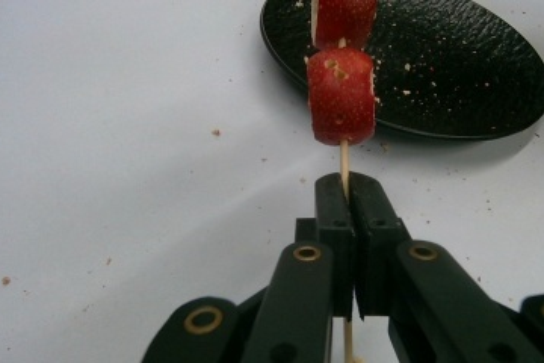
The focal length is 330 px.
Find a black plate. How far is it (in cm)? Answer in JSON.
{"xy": [461, 80], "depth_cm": 23.2}
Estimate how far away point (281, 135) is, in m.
0.189
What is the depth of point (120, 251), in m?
0.135
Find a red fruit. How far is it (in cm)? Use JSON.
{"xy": [339, 67], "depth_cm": 9.0}
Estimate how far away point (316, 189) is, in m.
0.097
